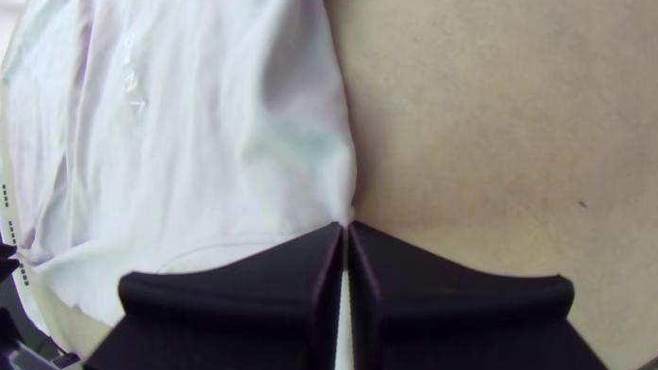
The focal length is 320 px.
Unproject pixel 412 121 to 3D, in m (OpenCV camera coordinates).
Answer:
(0.029, -0.021, 0.107)

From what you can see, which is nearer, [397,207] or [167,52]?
[397,207]

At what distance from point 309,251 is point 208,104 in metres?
0.100

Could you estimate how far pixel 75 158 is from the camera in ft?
0.669

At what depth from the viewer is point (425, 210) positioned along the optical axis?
4.37 inches

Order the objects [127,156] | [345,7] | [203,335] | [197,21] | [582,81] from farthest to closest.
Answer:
[127,156]
[197,21]
[345,7]
[582,81]
[203,335]

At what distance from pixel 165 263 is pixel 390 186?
0.468 feet

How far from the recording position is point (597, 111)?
8.0 cm

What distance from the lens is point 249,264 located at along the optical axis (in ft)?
0.210

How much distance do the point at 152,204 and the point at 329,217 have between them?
0.118 m

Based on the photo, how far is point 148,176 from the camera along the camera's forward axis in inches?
6.67

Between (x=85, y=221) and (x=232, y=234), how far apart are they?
182mm

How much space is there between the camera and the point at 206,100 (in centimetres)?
14.1

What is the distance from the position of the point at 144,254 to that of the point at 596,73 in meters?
0.251

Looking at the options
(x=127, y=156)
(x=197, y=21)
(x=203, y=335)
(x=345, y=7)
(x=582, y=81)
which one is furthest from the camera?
(x=127, y=156)

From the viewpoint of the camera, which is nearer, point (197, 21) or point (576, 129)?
point (576, 129)

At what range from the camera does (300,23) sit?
107 mm

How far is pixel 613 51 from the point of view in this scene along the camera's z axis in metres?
0.072

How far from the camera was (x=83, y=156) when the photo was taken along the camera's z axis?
0.662 feet

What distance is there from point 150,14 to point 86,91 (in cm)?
9.8

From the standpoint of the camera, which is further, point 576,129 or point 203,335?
point 576,129

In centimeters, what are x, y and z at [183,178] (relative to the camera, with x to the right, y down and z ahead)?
(-7.6, -0.2, 15.6)

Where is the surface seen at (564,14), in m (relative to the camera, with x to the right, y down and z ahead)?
(0.081, -0.056, 0.077)
